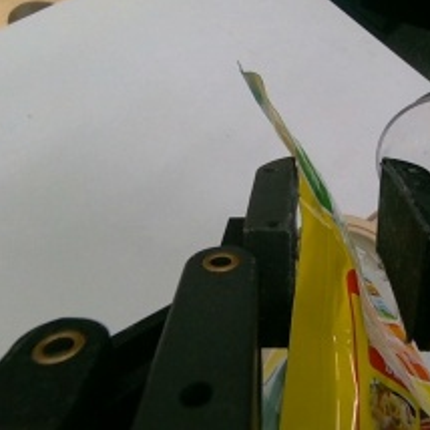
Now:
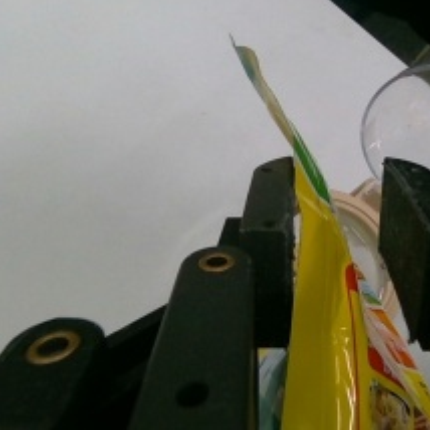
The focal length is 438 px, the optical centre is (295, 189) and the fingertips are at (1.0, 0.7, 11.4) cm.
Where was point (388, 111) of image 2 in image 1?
[408, 134]
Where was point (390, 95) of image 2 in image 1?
[410, 119]
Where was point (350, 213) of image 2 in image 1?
[365, 237]
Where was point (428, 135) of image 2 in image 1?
out of view
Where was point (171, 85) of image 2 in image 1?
[194, 108]
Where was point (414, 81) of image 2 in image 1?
out of view
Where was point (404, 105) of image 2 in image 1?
[425, 128]
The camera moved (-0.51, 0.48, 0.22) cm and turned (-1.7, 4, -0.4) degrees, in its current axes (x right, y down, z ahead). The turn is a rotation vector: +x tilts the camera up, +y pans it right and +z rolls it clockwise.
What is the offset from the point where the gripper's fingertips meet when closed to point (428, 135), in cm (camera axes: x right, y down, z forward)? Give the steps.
Same point in image 1: out of view, so can't triangulate
Estimated depth ≈ 20.9 cm
Right of the camera = (x - centre x) × depth / focal length = (428 - 295) × 20.9 / 438 = 6.3 cm
Down from the camera = (y - centre y) × depth / focal length = (135 - 189) × 20.9 / 438 = -2.6 cm
From the fingertips = (right, down, depth) - fingertips = (6.3, -2.6, 20.9) - (1.0, 0.7, 11.4) = (5.3, -3.3, 9.5) cm
Is that point where the fingertips would close? no
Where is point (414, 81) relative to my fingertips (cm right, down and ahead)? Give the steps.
Same point in image 1: out of view, so can't triangulate
Estimated depth ≈ 19.2 cm
Right of the camera = (x - centre x) × depth / focal length = (414 - 295) × 19.2 / 438 = 5.2 cm
Down from the camera = (y - centre y) × depth / focal length = (81 - 189) × 19.2 / 438 = -4.7 cm
From the fingertips = (right, down, depth) - fingertips = (5.2, -4.7, 19.2) - (1.0, 0.7, 11.4) = (4.2, -5.4, 7.8) cm
Is that point where the fingertips would close? no
